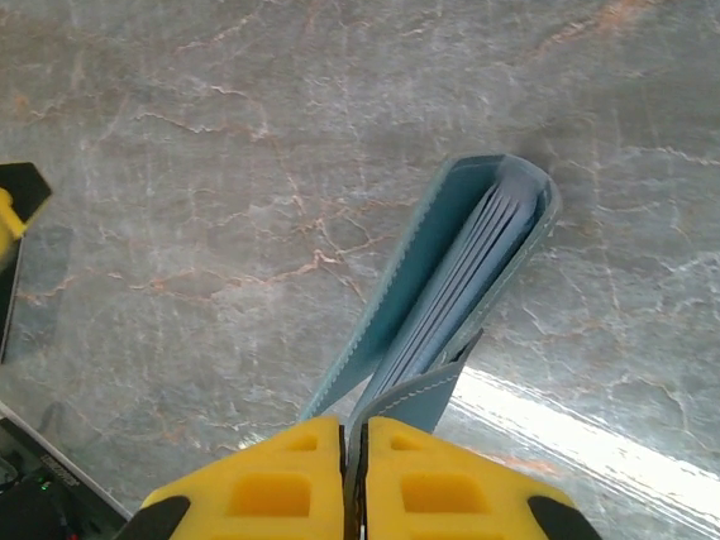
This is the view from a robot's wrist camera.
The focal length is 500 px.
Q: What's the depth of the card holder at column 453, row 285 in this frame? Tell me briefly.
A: I'd say 18 centimetres.
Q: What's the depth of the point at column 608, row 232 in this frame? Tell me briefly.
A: I'd say 17 centimetres.
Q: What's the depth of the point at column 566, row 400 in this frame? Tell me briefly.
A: I'd say 19 centimetres.
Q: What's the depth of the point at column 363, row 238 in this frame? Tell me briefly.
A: I'd say 22 centimetres.
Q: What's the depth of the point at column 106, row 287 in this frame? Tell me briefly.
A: I'd say 33 centimetres.
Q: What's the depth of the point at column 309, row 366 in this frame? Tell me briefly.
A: I'd say 25 centimetres.
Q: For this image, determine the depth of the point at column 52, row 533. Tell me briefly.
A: Estimated at 38 centimetres.
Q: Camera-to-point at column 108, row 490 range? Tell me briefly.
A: The point at column 108, row 490 sits about 37 centimetres away.
